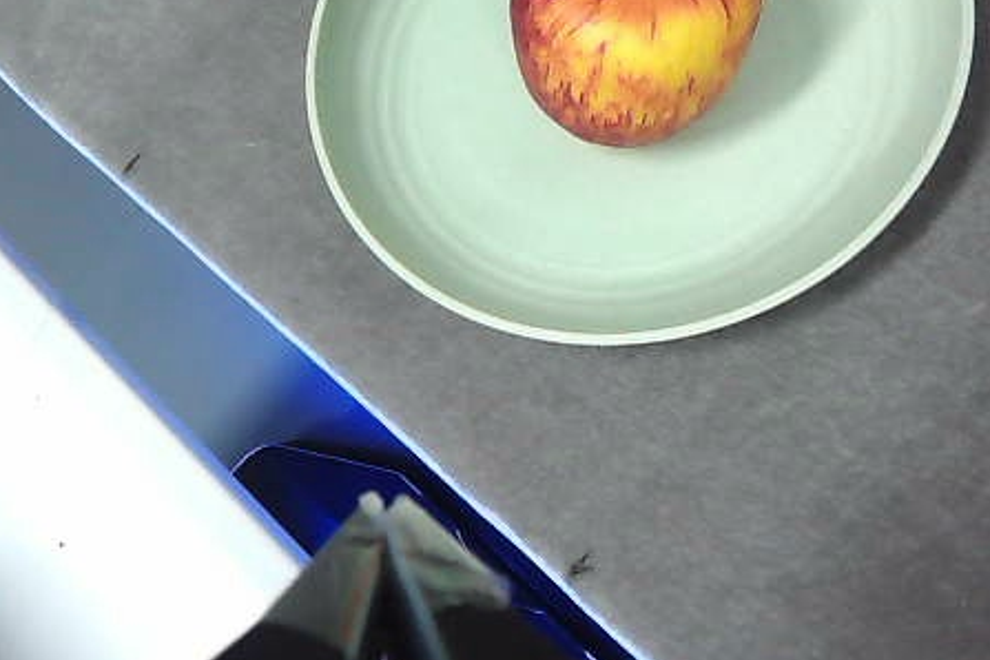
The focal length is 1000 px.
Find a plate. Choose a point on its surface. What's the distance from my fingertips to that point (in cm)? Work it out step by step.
Where the fingertips would meet: at (386, 530), depth ≈ 13.4 cm
Plate: at (550, 235), depth ≈ 32.2 cm
Forward = object depth - fingertip depth = 32.2 - 13.4 = 18.8 cm
Right of the fingertips ≈ 5.3 cm
Down from the fingertips ≈ -5.9 cm
Total distance = √(forward² + right² + down²) = √(18.8² + 5.3² + (-5.9)²) = 20.4 cm
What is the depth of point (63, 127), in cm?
38.9
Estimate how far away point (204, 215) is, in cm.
36.2
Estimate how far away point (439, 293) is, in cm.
31.4
